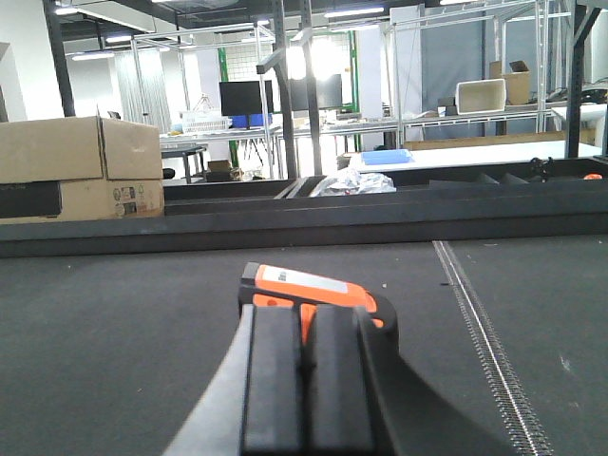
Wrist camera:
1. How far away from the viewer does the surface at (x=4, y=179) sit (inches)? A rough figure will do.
Maybe 40 inches.
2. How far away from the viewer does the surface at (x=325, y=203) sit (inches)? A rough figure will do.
Maybe 45 inches.
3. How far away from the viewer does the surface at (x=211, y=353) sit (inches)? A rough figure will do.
Maybe 22 inches.
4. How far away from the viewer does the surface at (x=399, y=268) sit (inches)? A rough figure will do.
Maybe 31 inches.
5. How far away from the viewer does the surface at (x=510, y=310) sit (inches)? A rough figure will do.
Maybe 24 inches.
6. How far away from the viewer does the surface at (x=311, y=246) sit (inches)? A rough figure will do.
Maybe 37 inches.
